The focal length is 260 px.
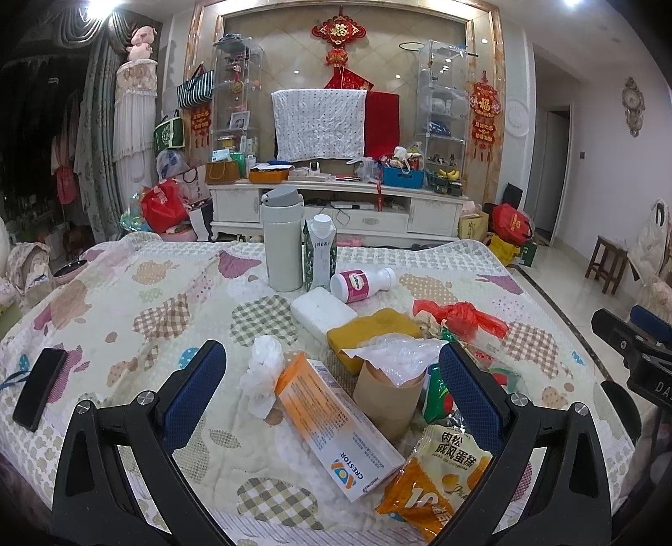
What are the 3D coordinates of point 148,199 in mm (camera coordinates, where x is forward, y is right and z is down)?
(1706, -1545, -632)

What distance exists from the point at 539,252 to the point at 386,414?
10.039 feet

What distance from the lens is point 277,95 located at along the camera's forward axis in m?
1.721

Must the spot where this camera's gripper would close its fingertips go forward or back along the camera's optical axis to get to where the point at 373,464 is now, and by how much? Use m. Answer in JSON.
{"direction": "forward", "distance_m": 0.023}

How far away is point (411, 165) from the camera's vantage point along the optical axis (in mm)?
1611

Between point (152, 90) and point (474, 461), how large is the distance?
289.9 centimetres

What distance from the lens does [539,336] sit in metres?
0.327

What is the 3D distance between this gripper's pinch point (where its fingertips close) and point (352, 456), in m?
0.115

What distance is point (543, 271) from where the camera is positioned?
1.781 metres

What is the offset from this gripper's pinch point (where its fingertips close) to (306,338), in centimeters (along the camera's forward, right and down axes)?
(21.1, -3.5, 5.1)

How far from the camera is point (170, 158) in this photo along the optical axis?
1749 millimetres

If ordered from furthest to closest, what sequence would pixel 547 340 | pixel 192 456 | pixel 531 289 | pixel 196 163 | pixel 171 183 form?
pixel 196 163 > pixel 171 183 > pixel 531 289 > pixel 547 340 > pixel 192 456

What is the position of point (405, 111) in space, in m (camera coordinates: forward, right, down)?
(1.751, 0.594, -1.338)

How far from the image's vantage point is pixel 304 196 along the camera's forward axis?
6.251ft

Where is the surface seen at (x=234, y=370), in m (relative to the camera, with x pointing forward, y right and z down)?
(0.283, -0.119, 0.115)

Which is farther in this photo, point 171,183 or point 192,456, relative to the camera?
point 171,183

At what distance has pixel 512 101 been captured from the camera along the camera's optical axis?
4.925 feet

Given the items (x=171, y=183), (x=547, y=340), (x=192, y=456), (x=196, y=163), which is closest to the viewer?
(x=192, y=456)

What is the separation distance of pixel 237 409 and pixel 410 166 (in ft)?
5.756

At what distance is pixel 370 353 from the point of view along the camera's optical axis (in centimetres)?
17.3

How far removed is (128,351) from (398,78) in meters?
2.354

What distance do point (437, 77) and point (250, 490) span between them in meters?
2.244

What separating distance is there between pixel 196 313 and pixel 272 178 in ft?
4.903

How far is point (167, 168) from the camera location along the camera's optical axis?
1.776 m

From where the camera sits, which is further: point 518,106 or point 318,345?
point 518,106

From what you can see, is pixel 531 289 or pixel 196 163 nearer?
pixel 531 289

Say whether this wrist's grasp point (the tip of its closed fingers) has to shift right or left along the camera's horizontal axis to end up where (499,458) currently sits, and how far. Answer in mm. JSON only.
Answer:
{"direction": "right", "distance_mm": 41}
